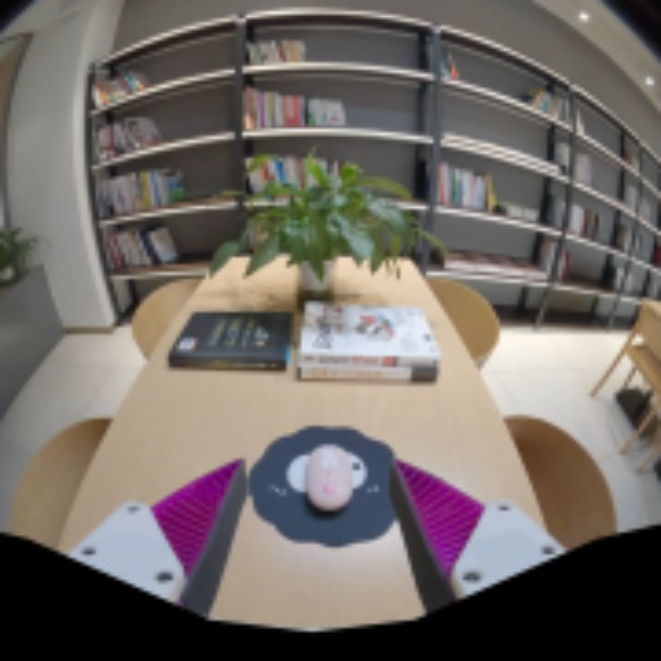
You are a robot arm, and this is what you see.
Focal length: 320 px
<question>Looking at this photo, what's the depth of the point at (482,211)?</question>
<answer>Its depth is about 1.89 m.</answer>
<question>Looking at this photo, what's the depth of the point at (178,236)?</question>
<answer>Its depth is about 2.14 m.</answer>
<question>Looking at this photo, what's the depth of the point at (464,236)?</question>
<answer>Its depth is about 2.17 m.</answer>
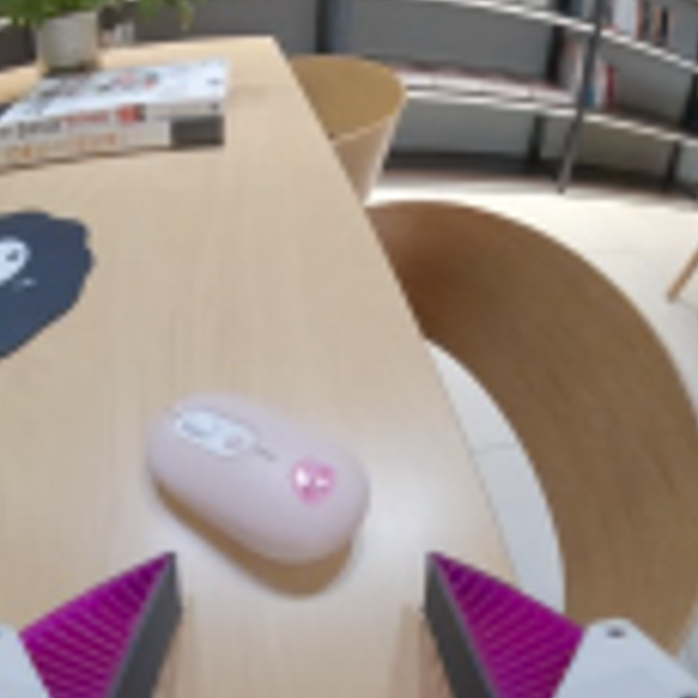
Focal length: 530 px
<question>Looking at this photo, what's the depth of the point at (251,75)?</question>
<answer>Its depth is about 0.73 m.</answer>
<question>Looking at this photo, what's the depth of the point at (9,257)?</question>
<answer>Its depth is about 0.34 m.</answer>
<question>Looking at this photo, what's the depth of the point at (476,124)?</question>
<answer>Its depth is about 2.34 m.</answer>
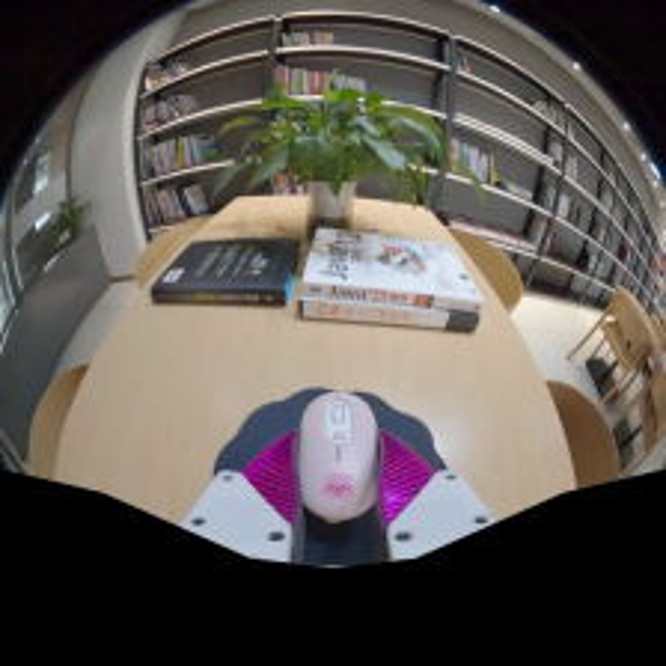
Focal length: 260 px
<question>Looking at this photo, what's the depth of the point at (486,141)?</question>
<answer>Its depth is about 1.29 m.</answer>
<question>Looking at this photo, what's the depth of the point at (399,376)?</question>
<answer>Its depth is about 0.30 m.</answer>
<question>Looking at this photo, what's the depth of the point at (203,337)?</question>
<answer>Its depth is about 0.33 m.</answer>
